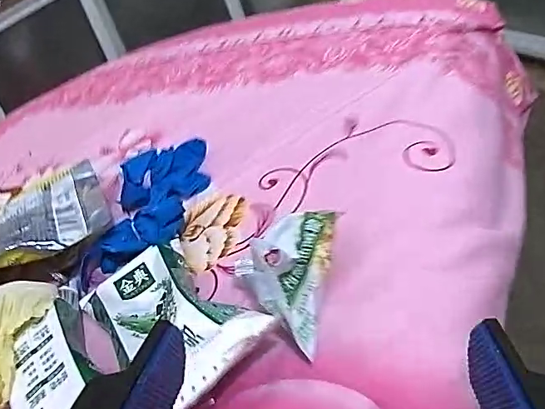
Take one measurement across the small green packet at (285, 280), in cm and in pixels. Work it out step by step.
Physical size ≈ 4.7 cm
Opposite edges: (235, 272), (320, 286)
Size in pixels = √((320 − 235)² + (286 − 272)²) = 86 px
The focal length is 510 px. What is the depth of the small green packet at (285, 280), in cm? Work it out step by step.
Distance = focal length × physical size ÷ size in pixels = 510 × 4.7 ÷ 86 = 27.9 cm
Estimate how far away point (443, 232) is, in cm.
31.6
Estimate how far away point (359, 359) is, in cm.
24.7
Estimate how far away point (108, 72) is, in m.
0.805
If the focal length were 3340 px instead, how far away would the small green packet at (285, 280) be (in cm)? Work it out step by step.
Distance = focal length × physical size ÷ size in pixels = 3340 × 4.7 ÷ 86 = 182.5 cm
